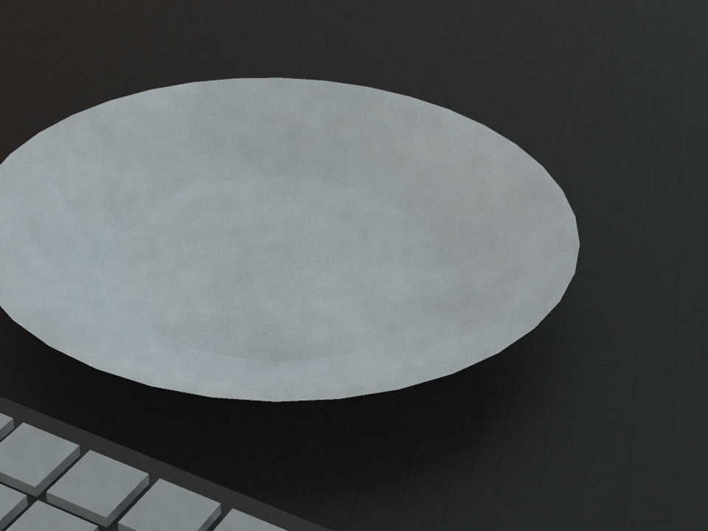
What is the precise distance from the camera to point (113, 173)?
0.43m

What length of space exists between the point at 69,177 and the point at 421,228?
0.357ft

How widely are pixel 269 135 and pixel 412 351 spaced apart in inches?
4.86

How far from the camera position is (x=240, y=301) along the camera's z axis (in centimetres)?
38.8

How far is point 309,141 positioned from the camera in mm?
455

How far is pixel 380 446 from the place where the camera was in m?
0.34

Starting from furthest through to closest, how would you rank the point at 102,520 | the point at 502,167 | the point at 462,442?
1. the point at 502,167
2. the point at 462,442
3. the point at 102,520

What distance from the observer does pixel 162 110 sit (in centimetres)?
45.2

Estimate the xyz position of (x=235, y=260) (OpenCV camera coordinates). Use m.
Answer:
(-0.035, -0.001, 0.405)

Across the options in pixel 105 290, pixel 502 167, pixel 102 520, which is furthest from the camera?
pixel 502 167

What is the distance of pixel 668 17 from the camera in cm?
58.2

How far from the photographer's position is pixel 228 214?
1.398 feet

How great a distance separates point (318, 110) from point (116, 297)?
11.1 centimetres

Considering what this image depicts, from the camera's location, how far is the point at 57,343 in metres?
0.34

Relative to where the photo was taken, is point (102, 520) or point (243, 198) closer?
point (102, 520)

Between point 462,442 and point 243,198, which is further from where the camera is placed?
point 243,198

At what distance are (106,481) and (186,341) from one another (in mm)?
72

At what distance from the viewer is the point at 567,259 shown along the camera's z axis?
0.38 meters

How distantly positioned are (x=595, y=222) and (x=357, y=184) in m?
0.08

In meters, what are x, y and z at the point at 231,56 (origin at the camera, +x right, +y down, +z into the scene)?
(-0.047, -0.081, 0.530)

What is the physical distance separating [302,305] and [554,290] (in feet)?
0.23

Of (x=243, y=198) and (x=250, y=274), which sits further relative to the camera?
(x=243, y=198)

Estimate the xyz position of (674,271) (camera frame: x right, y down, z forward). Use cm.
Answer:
(9.8, 0.2, 41.9)
